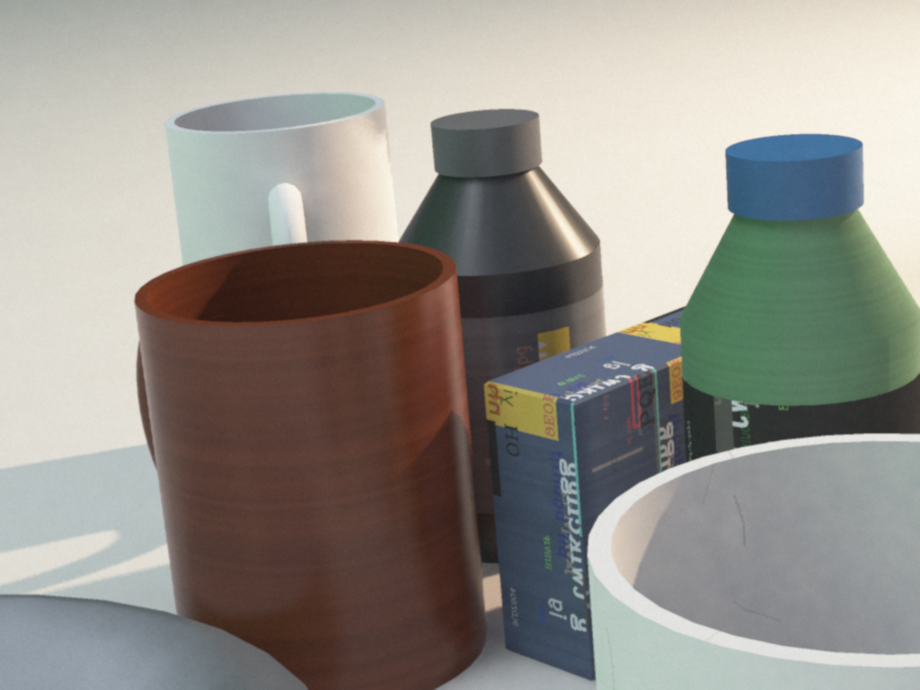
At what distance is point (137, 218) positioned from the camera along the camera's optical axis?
100.1 cm

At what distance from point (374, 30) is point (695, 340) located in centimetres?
130.6

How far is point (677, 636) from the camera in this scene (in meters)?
0.220

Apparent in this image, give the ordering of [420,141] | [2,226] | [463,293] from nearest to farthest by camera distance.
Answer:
[463,293] → [2,226] → [420,141]

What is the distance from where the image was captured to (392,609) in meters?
0.444

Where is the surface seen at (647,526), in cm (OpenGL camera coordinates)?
(2.6, -2.5, -26.3)

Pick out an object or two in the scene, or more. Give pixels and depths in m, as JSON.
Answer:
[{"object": "mug", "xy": [318, 457], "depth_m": 0.429}]

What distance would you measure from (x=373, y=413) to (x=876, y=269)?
11.6cm

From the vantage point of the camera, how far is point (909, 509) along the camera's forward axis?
0.906 ft

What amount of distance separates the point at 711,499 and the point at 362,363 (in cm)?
16.5

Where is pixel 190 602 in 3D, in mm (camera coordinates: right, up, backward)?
(-65, -62, -456)

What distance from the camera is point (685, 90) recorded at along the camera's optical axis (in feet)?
4.092

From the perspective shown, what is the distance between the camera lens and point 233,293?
0.488 meters

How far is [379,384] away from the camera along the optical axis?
42.9 cm

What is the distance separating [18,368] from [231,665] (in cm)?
34.8

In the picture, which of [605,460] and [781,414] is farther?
[605,460]

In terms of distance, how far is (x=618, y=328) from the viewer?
73.4cm

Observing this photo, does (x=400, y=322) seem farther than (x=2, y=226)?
No
